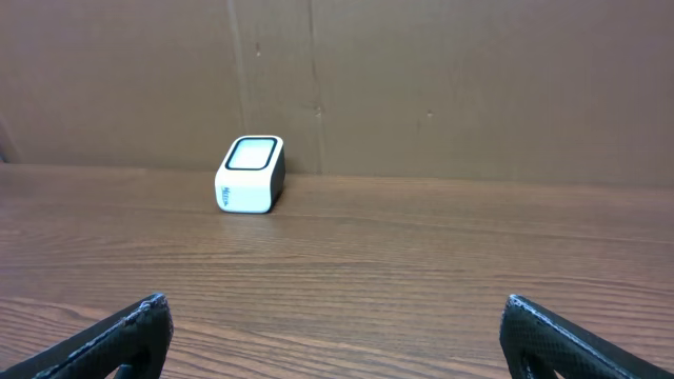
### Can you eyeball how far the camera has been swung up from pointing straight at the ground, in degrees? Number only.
64

